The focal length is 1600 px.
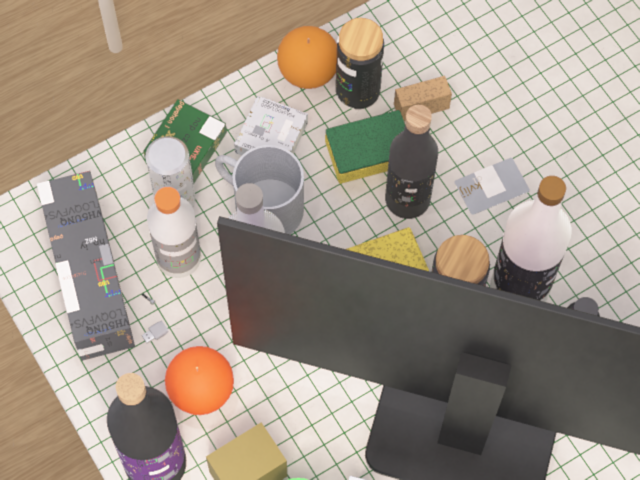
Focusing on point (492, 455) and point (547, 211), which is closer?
point (547, 211)

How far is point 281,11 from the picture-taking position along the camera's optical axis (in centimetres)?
326.5

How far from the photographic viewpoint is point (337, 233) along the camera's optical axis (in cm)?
206.6

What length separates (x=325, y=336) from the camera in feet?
5.869

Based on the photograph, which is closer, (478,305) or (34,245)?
(478,305)

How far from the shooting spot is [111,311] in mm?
1946

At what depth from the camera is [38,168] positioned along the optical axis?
10.244 ft

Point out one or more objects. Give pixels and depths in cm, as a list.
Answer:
- bottle [534,243]: 183.7 cm

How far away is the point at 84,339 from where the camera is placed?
1.932 m

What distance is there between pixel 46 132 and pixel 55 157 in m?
0.059

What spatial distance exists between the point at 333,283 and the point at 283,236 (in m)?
0.095

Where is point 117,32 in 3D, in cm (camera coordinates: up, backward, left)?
(41.1, -316.2, 40.1)

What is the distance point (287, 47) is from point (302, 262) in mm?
560

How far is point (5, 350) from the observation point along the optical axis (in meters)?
2.975

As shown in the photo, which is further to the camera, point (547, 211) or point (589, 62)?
point (589, 62)

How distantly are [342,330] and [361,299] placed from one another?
110mm

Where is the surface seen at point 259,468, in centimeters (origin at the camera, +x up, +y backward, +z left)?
(-26.7, -187.0, 7.1)

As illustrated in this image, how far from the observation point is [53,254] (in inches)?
77.79
